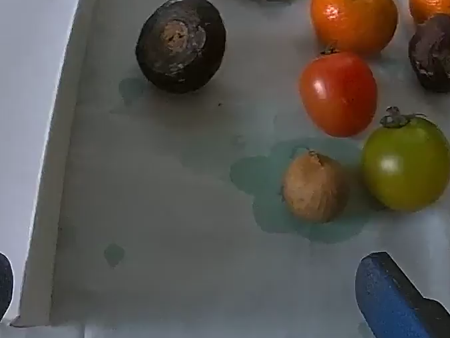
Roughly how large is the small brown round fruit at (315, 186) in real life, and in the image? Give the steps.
Actual span ~ 2.3 cm
Edges: (303, 219), (327, 157)
Span in pixels = sqrt((327 - 303)**2 + (219 - 157)**2) = 66 px
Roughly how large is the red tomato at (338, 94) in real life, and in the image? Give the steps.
Actual span ~ 3.3 cm
Edges: (329, 54), (349, 135)
Span in pixels = sqrt((349 - 329)**2 + (135 - 54)**2) = 83 px
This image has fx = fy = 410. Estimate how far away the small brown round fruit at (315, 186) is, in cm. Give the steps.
Depth = focal length * actual span / span in pixels = 410 * 2.3 / 66 = 14.3 cm
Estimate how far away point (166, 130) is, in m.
0.167
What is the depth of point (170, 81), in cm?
16.1
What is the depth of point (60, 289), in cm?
13.6
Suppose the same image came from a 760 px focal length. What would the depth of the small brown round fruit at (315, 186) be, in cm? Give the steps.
Depth = focal length * actual span / span in pixels = 760 * 2.3 / 66 = 26.5 cm
